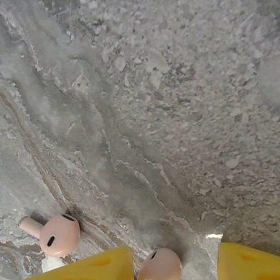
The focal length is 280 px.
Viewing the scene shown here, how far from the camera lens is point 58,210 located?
12.2 cm

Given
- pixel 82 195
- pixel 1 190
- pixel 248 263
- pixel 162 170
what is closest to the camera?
pixel 248 263

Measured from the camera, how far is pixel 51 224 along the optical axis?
11.5cm

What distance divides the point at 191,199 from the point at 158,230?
0.02 meters

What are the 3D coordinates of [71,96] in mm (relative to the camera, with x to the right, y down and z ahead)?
(-23, -15, 102)

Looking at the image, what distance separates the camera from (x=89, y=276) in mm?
72

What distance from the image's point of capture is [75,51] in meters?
0.10

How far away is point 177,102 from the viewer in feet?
0.27

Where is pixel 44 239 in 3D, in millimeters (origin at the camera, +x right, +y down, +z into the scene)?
(-37, 39, 113)

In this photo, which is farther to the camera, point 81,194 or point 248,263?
point 81,194

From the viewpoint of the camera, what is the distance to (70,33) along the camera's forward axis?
9.5 centimetres

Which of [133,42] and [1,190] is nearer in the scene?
[133,42]

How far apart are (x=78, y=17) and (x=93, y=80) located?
19mm

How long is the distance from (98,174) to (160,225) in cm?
2.9

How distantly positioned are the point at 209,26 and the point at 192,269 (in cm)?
8.0

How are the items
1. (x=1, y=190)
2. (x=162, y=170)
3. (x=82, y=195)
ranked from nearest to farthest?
(x=162, y=170) → (x=82, y=195) → (x=1, y=190)

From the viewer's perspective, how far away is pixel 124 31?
8.6 centimetres

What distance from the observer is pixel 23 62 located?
109 millimetres

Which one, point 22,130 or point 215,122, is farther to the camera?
point 22,130

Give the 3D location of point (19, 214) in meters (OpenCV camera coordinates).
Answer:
(-0.056, 0.035, 0.136)

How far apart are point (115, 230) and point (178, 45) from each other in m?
0.07

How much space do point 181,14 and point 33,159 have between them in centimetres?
8.2

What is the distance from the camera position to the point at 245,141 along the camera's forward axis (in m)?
0.08
